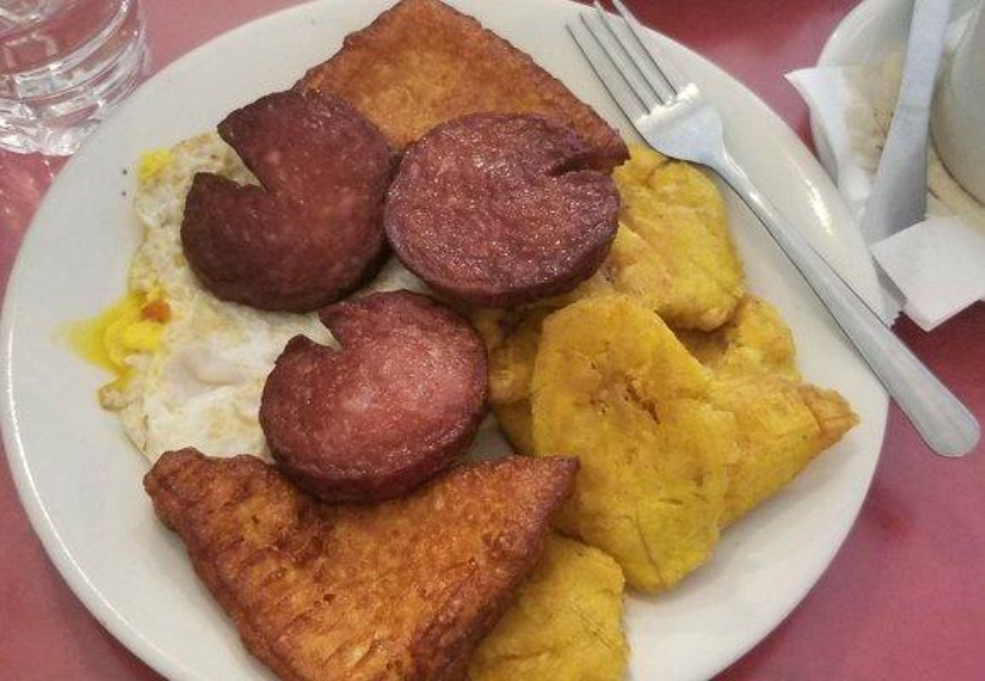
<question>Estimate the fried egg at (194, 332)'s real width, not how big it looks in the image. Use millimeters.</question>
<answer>86</answer>
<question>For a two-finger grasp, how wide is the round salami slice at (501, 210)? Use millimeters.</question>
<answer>66</answer>
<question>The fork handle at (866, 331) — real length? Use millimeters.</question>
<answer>111</answer>
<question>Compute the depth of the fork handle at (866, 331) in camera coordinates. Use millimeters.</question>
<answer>516</answer>
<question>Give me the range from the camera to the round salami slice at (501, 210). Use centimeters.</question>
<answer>50.2</answer>
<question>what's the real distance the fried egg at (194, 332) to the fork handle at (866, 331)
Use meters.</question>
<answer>0.196</answer>
